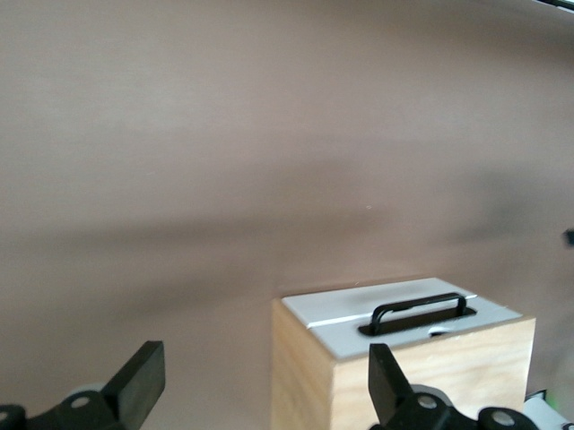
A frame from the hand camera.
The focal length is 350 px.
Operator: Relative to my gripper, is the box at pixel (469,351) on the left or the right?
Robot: Right
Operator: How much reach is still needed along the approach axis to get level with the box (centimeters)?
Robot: 29.0 cm
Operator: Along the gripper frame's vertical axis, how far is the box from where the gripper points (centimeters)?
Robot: Down 14.3 cm
